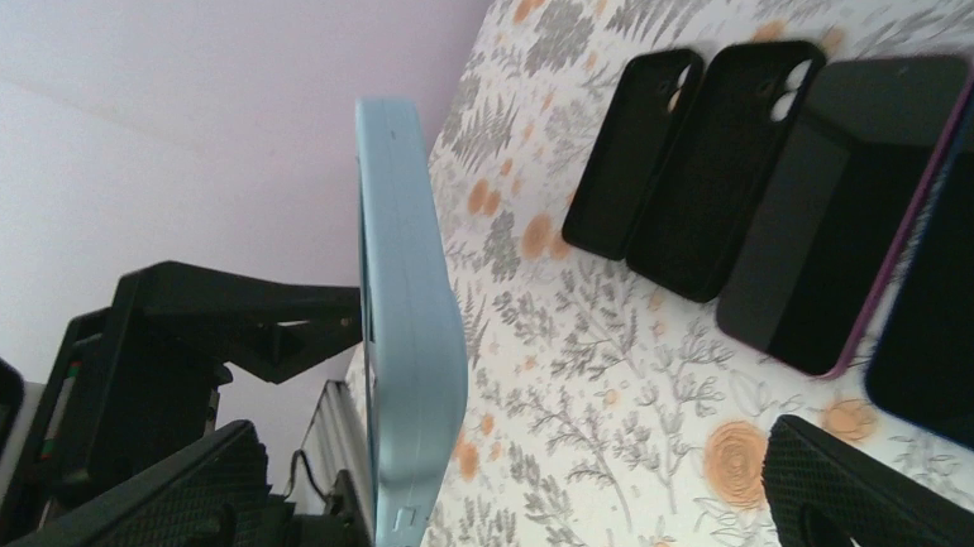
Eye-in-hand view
Question: If the frame stays fixed, which way must the picture move to put the phone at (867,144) in the centre, right or left?
A. left
B. right
Answer: A. left

Question: Would the centre of the photo get closer to the phone if the phone were nudged slightly leftward?
A. yes
B. no
Answer: A. yes

